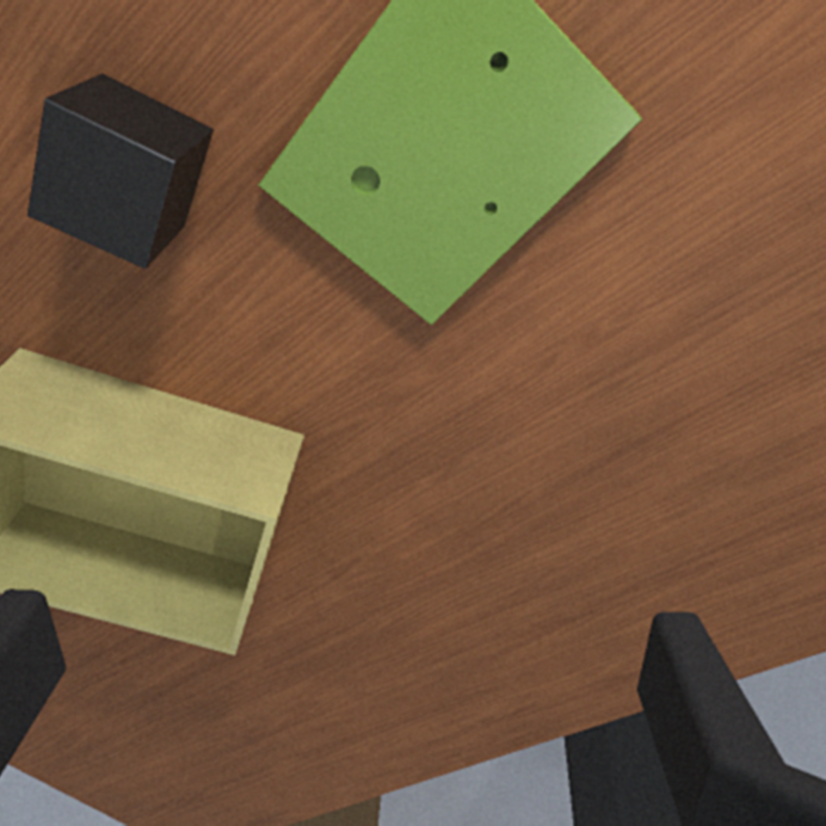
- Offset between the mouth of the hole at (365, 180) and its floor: 4 mm
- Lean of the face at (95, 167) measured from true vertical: 90°
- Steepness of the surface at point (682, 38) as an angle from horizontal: 0°
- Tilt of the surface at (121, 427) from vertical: 0°
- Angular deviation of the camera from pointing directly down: 36°
